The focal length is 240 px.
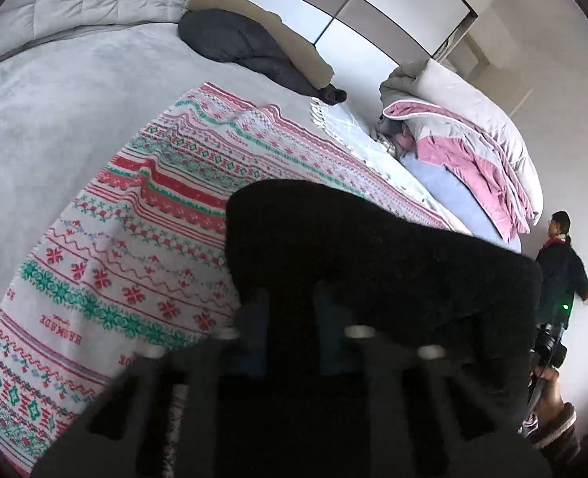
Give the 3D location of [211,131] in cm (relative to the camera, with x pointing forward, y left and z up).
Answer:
(30.3, 11.6, 15.0)

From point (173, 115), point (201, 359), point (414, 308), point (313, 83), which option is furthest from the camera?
point (313, 83)

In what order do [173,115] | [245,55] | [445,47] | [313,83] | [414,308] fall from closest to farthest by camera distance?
[414,308], [173,115], [245,55], [313,83], [445,47]

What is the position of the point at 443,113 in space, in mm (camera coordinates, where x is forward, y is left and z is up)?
(595, -484, 394)

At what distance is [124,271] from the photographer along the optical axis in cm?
14.9

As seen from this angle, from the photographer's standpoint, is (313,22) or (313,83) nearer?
(313,83)

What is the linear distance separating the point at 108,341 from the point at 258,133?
1.184 ft

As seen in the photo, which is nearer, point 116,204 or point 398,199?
point 116,204

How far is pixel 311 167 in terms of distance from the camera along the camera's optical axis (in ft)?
1.319

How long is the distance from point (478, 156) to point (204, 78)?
853 mm

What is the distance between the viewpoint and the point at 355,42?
4.936 ft

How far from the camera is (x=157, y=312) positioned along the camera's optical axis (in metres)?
0.149

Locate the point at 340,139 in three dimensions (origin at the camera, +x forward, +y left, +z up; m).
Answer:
(0.573, -0.117, 0.250)

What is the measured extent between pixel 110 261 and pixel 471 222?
1081 mm

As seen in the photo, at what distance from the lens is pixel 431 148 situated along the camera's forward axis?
2.117ft

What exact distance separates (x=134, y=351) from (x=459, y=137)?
0.895 metres

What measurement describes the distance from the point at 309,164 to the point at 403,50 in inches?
82.59

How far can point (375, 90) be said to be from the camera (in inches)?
70.96

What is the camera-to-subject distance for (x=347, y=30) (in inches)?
56.33

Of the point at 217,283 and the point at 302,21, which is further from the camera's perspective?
the point at 302,21

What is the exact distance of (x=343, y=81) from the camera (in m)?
1.763

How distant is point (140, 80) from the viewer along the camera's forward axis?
0.285m

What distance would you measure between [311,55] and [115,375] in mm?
900
